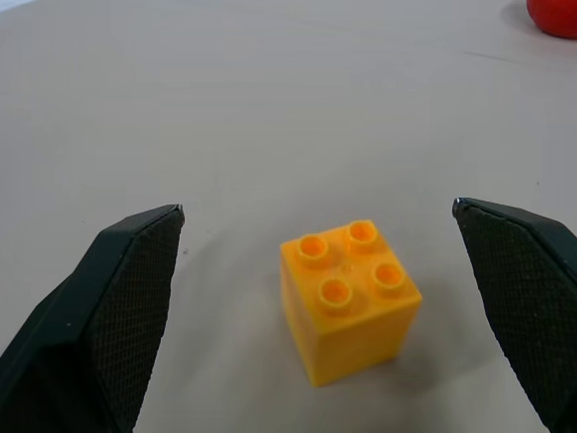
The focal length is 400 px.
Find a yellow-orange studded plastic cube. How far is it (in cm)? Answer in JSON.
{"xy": [351, 300], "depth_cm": 10.1}
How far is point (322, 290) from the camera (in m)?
0.104
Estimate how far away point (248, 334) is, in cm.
12.5
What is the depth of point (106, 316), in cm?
6.1
